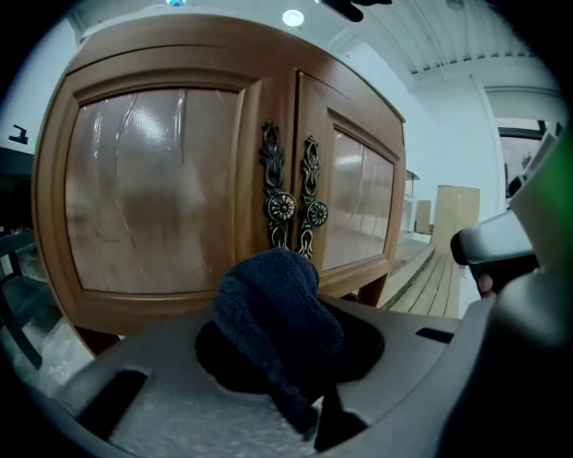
**Question:** Work out how far the spot at pixel (283, 144) is from the camera's viewpoint. Measure in cm.
**Answer:** about 10.5 centimetres

**Question:** Could you estimate how far the spot at pixel (169, 204) is from the camera in cm?
**Answer:** about 8.3 centimetres

**Question:** Between the spot at pixel (167, 240) and the spot at pixel (335, 163), what's closest to the camera?
**Answer:** the spot at pixel (167, 240)

**Question:** By how much does the camera's distance to the spot at pixel (331, 198) exceed its distance to the spot at pixel (171, 215) in cm?
**Answer:** about 6.5 centimetres

